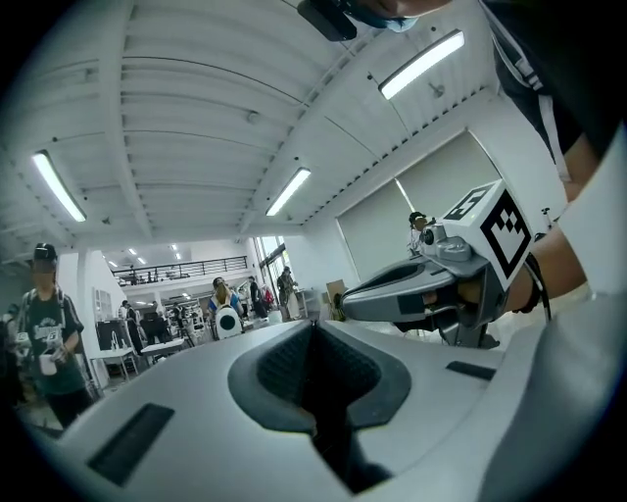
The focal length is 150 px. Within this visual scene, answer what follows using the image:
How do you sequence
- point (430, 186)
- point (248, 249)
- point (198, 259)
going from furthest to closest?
point (248, 249), point (198, 259), point (430, 186)

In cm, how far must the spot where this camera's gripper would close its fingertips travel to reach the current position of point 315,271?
475.5

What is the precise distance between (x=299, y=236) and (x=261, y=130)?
3.695m

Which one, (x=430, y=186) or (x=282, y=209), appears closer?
(x=430, y=186)

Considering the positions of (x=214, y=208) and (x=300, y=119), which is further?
(x=214, y=208)

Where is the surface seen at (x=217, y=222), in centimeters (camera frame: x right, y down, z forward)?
(-219.9, -61.1, 298.5)

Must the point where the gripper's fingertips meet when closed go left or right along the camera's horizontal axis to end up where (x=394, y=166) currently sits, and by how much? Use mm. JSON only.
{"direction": "right", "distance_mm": 1721}

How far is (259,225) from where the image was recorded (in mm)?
3844

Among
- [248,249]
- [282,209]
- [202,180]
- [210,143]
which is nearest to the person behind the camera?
[210,143]

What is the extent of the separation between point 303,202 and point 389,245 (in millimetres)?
2372

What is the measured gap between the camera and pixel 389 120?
180.2 centimetres

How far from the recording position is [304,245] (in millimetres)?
4955

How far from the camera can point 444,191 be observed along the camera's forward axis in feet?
7.753

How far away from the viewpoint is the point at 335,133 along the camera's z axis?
6.217 feet

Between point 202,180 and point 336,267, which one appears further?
point 336,267

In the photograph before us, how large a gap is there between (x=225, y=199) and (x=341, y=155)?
2.280 m

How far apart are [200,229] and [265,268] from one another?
2.612 meters

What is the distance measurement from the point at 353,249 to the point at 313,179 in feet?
6.943

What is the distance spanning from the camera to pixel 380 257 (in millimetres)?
3546

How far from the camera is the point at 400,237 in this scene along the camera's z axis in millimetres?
3156

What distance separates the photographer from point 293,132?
1.646m

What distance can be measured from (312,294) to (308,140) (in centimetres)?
431.5

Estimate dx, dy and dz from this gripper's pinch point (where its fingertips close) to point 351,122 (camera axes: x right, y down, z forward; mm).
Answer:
(532, -1905, 1629)

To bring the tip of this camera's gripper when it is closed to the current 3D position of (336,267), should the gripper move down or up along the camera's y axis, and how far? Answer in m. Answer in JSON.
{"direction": "down", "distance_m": 0.482}

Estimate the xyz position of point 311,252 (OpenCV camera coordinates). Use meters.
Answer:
(-0.101, 0.113, 4.796)

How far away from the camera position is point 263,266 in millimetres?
5083

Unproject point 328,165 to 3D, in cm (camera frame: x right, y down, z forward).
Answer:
(27.3, -158.0, 256.9)
